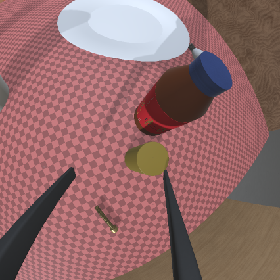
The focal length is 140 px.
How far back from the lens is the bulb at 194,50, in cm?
around 21.0 cm

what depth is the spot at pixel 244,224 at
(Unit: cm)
around 38.1 cm

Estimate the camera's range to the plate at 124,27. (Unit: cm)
around 18.8 cm

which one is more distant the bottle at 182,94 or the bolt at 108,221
the bolt

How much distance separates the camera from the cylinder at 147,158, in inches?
around 4.4 in

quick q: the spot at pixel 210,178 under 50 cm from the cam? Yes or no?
yes

